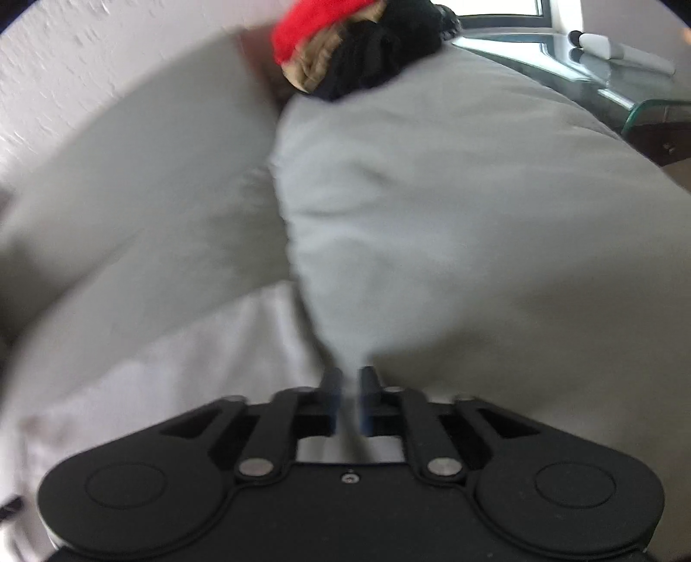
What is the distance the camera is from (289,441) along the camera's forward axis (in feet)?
0.23

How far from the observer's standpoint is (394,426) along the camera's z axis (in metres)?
0.09

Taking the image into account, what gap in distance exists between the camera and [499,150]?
17.5cm

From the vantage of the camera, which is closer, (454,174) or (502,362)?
(502,362)

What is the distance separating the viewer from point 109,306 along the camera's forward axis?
1.139 ft

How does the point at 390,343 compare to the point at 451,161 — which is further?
the point at 451,161

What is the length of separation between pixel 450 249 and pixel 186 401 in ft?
0.66

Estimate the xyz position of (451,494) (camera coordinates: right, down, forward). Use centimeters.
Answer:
(1.8, 3.6, 5.0)

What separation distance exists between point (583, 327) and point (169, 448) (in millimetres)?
150

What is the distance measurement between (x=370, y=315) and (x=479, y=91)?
213 millimetres

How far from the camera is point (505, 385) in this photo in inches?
4.84

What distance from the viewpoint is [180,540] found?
0.03 m

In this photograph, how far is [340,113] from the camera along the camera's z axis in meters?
0.31

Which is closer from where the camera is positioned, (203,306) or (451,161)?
(451,161)

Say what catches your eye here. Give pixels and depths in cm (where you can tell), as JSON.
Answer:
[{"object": "large grey cushion", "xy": [454, 215], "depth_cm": 17.3}, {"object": "glass table", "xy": [605, 73]}]

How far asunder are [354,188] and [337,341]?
120 millimetres

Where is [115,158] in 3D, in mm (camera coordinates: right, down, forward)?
(-402, -242, 400)

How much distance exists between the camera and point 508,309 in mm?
134
